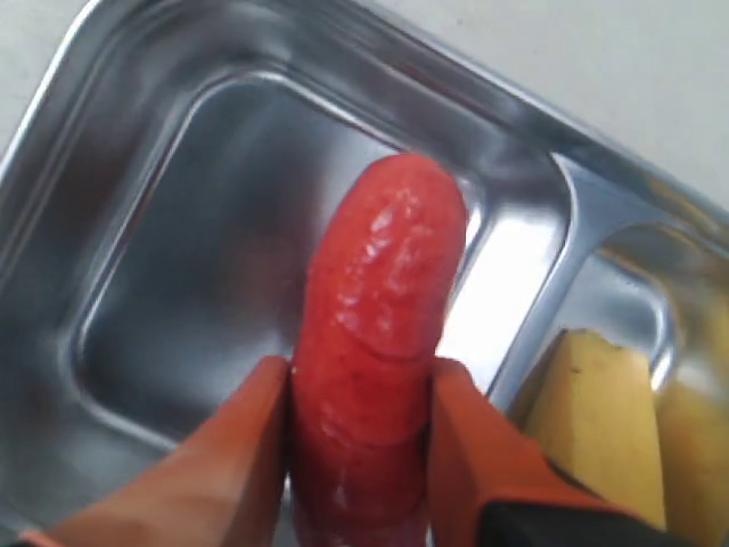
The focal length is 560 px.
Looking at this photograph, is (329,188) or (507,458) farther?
(329,188)

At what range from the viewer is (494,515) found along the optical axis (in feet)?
0.215

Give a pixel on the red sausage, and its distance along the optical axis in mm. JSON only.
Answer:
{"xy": [382, 296], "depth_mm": 96}

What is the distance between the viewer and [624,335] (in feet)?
0.682

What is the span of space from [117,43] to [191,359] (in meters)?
0.100

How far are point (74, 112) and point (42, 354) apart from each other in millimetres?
80

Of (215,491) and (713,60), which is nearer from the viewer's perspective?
(215,491)

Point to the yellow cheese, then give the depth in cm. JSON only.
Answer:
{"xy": [598, 423], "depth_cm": 17.4}

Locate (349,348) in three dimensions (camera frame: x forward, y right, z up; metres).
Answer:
(0.099, -0.002, -0.014)

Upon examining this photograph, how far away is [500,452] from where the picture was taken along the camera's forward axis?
0.265ft

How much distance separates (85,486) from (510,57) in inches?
7.39

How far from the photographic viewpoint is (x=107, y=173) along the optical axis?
16.6 centimetres

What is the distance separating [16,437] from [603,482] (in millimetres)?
165

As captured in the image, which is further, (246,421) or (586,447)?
(586,447)

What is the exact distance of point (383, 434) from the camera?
85 millimetres

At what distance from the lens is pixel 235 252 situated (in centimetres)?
18.6

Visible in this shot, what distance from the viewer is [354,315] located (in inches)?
3.84

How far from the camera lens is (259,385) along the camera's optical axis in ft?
0.348

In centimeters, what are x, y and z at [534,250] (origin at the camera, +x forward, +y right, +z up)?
(15.9, 4.9, 0.5)
